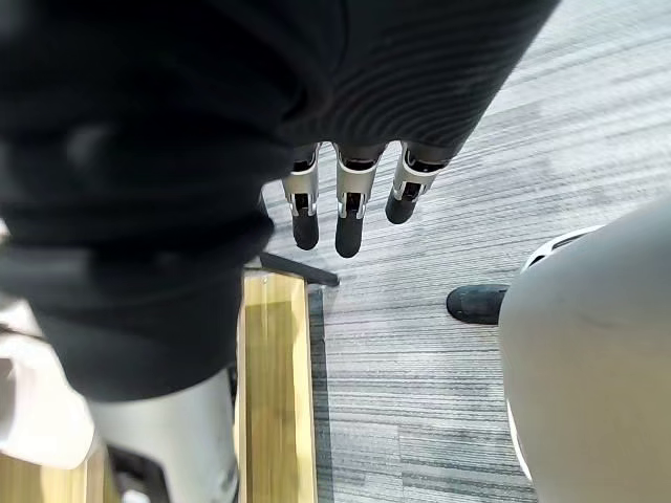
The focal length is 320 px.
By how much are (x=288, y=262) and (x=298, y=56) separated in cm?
48.4

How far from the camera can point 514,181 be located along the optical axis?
53.3 centimetres

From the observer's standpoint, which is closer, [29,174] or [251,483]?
[29,174]

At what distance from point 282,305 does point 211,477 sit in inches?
21.06

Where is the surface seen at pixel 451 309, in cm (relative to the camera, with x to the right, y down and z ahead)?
(21.5, 7.6, 54.3)

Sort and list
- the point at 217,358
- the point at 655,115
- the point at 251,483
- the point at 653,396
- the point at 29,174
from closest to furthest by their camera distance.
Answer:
the point at 29,174, the point at 217,358, the point at 653,396, the point at 655,115, the point at 251,483

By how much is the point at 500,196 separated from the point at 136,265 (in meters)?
0.604

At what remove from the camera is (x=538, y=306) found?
149mm

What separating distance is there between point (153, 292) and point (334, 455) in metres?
0.684

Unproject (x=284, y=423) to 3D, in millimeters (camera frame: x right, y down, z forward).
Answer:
(-74, 282, 563)

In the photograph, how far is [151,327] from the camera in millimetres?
49

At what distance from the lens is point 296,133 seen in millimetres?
63

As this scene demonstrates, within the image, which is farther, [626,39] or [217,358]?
[626,39]

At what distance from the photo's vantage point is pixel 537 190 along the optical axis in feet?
1.694

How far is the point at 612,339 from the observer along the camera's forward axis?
11.4 centimetres

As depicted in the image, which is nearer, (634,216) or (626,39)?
(634,216)

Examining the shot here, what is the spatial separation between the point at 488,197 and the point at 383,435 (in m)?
0.466

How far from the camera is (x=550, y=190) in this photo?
1.664ft

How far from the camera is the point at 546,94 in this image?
1.732 ft

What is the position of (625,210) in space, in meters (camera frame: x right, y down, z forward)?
(0.438, -0.081, 0.458)

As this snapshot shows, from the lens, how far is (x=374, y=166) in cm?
12.3

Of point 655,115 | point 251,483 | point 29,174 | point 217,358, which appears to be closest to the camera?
point 29,174

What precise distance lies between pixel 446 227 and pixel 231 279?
57.5 centimetres
